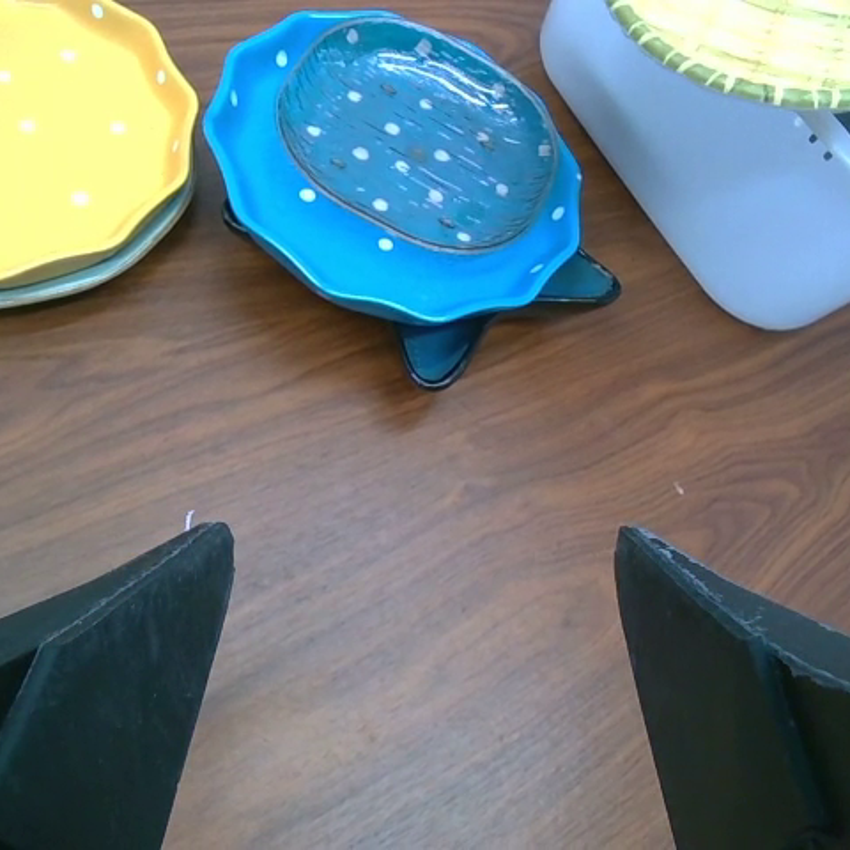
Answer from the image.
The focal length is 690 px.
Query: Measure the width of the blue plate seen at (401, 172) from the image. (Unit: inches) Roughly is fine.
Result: 8 in.
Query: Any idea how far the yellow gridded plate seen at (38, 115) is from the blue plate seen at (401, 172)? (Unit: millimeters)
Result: 180 mm.
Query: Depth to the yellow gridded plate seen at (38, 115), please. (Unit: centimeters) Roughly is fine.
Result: 34 cm.
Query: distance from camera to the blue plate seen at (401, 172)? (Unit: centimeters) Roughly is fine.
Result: 36 cm.
